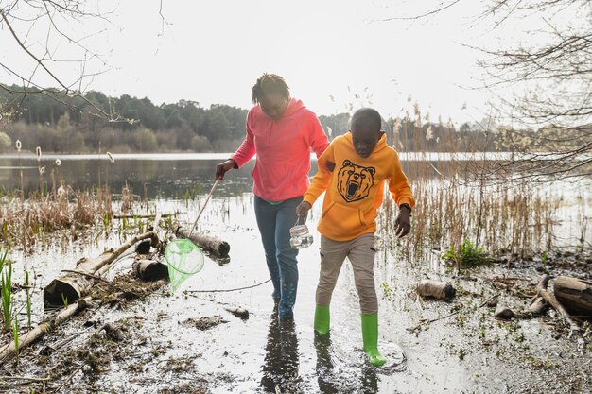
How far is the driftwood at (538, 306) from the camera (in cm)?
432.8
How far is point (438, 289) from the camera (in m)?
4.730
